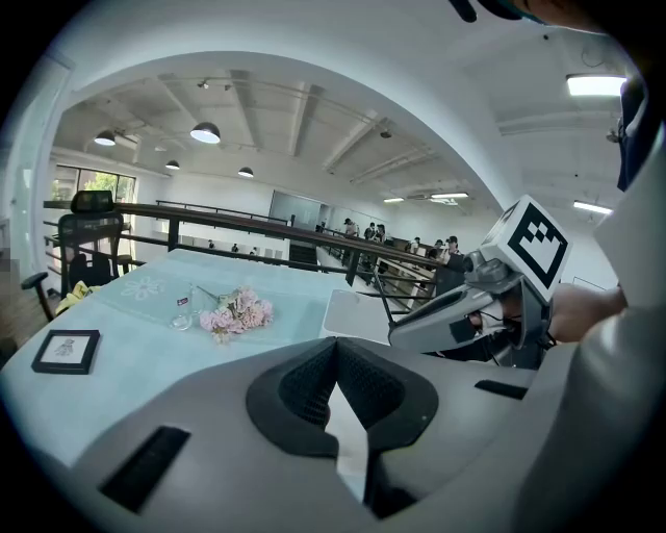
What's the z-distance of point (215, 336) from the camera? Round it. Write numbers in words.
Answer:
Twenty-nine centimetres.
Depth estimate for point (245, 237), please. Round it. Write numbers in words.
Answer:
Four hundred ninety-eight centimetres.
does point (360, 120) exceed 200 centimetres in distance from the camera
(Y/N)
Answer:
Y.
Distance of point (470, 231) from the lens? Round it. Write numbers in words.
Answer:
Three hundred eighty-nine centimetres.
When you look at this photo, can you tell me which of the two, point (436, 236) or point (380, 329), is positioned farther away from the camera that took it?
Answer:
Point (436, 236).
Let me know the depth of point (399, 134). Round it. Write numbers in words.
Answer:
Two hundred sixty-eight centimetres.
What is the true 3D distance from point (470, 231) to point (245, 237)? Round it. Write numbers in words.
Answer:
Seven hundred forty centimetres.
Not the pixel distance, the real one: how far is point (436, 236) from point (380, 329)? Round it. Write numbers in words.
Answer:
Five hundred seventy centimetres.
